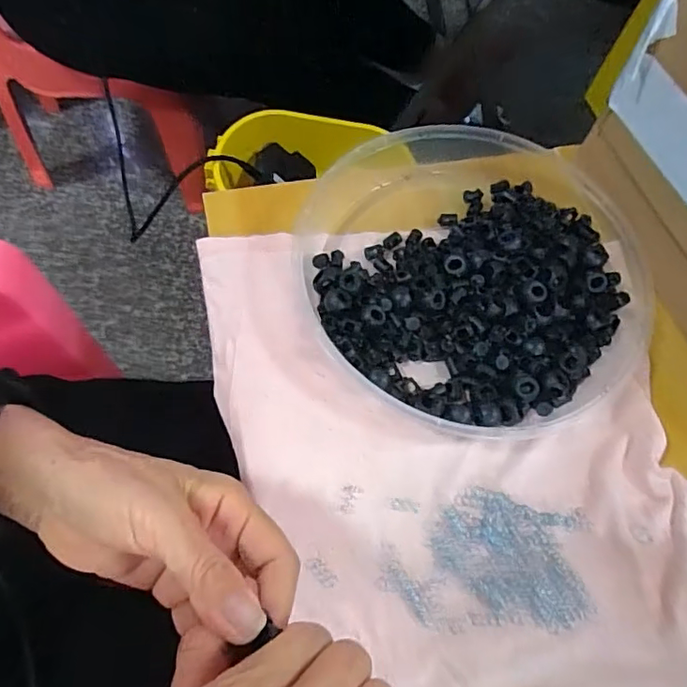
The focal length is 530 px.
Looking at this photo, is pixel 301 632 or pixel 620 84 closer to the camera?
pixel 301 632

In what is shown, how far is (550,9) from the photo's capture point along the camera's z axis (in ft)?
4.776

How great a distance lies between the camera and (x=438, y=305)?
1.157 ft

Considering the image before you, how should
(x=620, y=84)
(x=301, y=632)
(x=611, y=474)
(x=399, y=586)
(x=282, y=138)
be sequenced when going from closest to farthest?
(x=301, y=632), (x=399, y=586), (x=611, y=474), (x=620, y=84), (x=282, y=138)

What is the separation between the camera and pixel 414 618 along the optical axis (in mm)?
284

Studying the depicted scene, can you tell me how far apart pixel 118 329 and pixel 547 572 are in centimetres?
80.5

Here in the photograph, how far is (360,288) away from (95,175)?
34.50 inches

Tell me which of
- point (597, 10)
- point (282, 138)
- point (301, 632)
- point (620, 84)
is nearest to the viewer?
point (301, 632)

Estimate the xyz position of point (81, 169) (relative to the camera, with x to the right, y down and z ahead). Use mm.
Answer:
(-525, -349, 1054)

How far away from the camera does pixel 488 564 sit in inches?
11.76

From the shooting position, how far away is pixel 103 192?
1012 mm

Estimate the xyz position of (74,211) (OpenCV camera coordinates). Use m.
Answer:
(-0.504, -0.247, 0.986)

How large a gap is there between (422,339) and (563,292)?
0.099 metres

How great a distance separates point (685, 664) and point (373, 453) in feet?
0.653

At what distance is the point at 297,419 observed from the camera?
330 mm

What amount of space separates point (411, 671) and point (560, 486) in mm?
137

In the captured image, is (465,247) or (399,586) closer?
(399,586)

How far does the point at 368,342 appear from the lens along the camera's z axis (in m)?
0.341

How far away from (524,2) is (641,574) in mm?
1581

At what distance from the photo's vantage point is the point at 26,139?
0.912 m

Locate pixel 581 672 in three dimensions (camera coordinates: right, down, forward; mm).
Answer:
(125, 173, 277)

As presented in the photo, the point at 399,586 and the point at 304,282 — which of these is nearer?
the point at 399,586

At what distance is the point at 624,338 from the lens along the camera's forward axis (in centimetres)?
35.5
